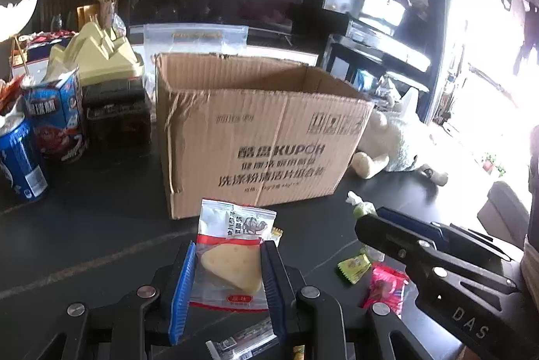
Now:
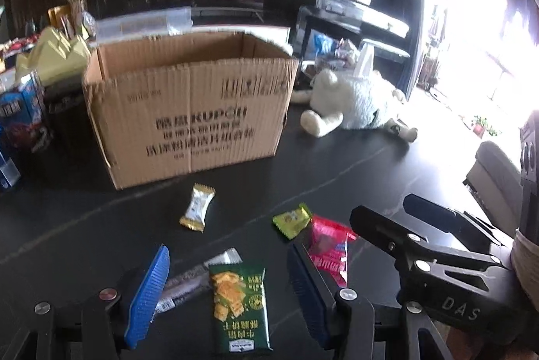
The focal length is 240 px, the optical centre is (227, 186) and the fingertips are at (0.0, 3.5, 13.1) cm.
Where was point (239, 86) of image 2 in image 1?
[324, 122]
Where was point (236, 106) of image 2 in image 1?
[316, 143]
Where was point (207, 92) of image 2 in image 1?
[296, 125]
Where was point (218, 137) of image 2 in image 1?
[292, 173]
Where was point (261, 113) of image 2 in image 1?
[335, 152]
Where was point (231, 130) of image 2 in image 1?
[306, 166]
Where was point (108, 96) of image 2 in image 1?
[195, 111]
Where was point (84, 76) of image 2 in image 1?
[160, 83]
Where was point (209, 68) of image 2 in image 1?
[304, 100]
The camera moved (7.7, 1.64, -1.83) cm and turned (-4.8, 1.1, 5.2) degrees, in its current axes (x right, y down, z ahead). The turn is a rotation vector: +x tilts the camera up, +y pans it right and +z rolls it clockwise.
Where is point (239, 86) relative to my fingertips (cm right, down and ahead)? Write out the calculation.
Match in image 1: (324, 122)
Lens distortion: too large to triangulate
Depth by eye: about 23.9 cm
Right of the camera: about 1.3 cm
Down from the camera: about -10.6 cm
Offset = (right, down, depth) - fingertips = (1.3, -10.6, 23.9) - (0.0, 3.5, 13.1) = (1.3, -14.1, 10.8) cm
Between the fingers? no
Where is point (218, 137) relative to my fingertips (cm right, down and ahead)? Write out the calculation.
Match in image 1: (292, 173)
Lens distortion: small
Without the rotation = (292, 173) rotated by (4.8, -1.1, -5.2) degrees = (285, 147)
Parallax in x = 285 - 218 = 67 px
Pixels from centre = 285 - 227 = 58 px
Depth = (focal length * move right - pixels from centre * move ahead) / parallax = (240 * 7.7 - 58 * (-1.83)) / 67 = (1848 - (-106.14)) / 67 = 1954.14 / 67 = 29.2 cm
Right of the camera = (x - centre x) * depth / focal length = (218 - 227) * 29.2 / 240 = -1.1 cm
Down from the camera = (y - centre y) * depth / focal length = (137 - 186) * 29.2 / 240 = -6.0 cm
Offset = (right, down, depth) - fingertips = (-1.1, -6.0, 29.2) - (0.0, 3.5, 13.1) = (-1.1, -9.5, 16.1) cm
Between the fingers? no
